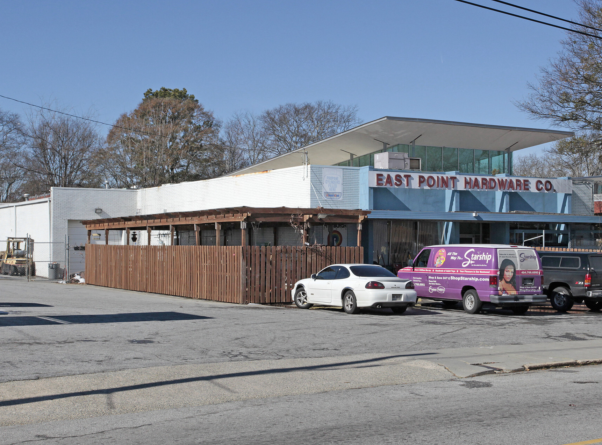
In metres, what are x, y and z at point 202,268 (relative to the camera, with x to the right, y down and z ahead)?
(-3.53, 1.63, 23.32)

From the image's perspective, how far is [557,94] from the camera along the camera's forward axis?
106 feet

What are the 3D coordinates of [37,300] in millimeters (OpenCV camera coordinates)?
(-8567, 2541, 21215)

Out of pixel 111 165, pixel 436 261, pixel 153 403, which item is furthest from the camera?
pixel 111 165

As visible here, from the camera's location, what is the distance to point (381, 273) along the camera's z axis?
1889 centimetres

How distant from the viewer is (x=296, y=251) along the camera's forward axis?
22069 millimetres

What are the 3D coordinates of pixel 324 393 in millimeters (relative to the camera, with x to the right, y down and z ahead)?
(332, 2369, 9038)

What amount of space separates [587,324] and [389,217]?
10.7 m

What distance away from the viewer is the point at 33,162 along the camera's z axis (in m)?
59.2

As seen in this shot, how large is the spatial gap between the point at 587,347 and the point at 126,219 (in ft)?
69.3

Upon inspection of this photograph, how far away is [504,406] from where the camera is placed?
26.3 feet

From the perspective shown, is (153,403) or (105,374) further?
(105,374)

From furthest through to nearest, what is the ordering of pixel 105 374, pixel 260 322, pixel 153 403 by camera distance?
1. pixel 260 322
2. pixel 105 374
3. pixel 153 403

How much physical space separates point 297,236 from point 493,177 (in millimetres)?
9304

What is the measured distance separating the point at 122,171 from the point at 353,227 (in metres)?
33.3

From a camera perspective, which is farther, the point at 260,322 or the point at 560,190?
the point at 560,190

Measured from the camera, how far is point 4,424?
7.27m

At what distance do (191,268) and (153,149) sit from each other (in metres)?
32.2

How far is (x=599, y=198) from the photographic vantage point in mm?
49421

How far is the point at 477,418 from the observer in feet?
24.1

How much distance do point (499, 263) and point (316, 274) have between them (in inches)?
213

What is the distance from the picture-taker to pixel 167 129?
55.3 m
